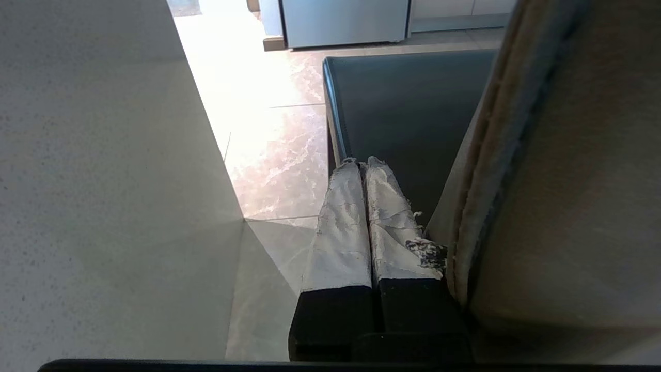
As for the spot at (204, 51) and the spot at (129, 219), the farther away is the spot at (204, 51).
As for the spot at (143, 21) and the spot at (3, 296), the farther away is the spot at (143, 21).
As for the spot at (178, 228) and the spot at (108, 225), the farther away is the spot at (178, 228).
From the viewpoint of this photo, the spot at (159, 103) is 0.548 m away.
The actual distance between the spot at (159, 103) and the spot at (129, 219) is close to 0.214 m.
From the spot at (143, 21) to the spot at (204, 51) it is 1.498 m.
